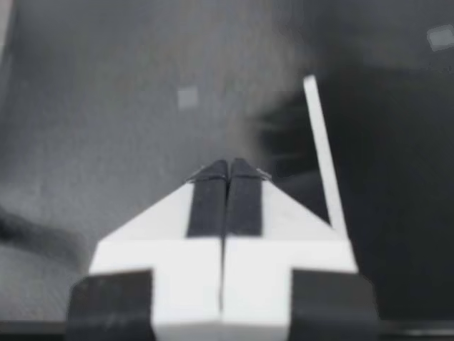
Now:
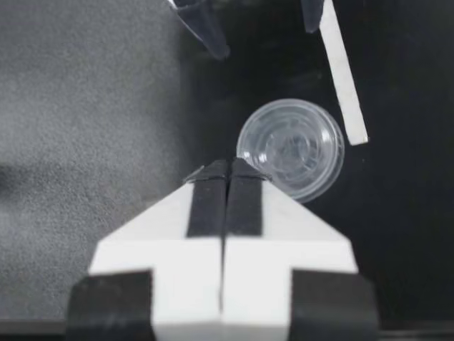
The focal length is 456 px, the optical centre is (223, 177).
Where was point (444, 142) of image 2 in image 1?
[399, 242]
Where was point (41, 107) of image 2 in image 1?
[111, 186]
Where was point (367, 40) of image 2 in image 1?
[351, 167]
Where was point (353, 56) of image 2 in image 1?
[341, 177]
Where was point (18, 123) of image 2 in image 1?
[91, 196]
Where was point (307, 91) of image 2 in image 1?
[308, 197]
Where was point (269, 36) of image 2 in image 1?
[284, 157]
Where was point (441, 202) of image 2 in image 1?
[395, 283]
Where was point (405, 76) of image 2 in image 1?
[376, 194]
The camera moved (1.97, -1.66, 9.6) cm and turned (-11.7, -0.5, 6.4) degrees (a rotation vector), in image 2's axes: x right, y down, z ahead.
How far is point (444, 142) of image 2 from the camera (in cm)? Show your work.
In image 1: (399, 242)
Lens distortion: small
With the camera's turn undone = (399, 242) rotated by (11.7, 0.5, -6.4) degrees = (404, 128)
Parallax in x = 404 - 444 = -40 px
Pixels from centre = 404 - 223 = 181 px
Depth = (focal length · move right - pixels from centre · move ahead) / parallax = (456 · 1.97 - 181 · 9.6) / (-40) = (898.32 - 1737.6) / (-40) = -839.28 / (-40) = 21.0 cm
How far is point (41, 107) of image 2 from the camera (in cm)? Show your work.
In image 1: (111, 186)
Lens distortion: small
With the camera's turn undone = (111, 186) rotated by (11.7, 0.5, -6.4) degrees = (110, 105)
Parallax in x = 110 - 41 = 69 px
Pixels from centre = 110 - 223 = -113 px
Depth = (focal length · move right - pixels from centre · move ahead) / parallax = (456 · 1.97 - (-113) · 9.6) / 69 = (898.32 - (-1084.8)) / 69 = 1983.12 / 69 = 28.7 cm
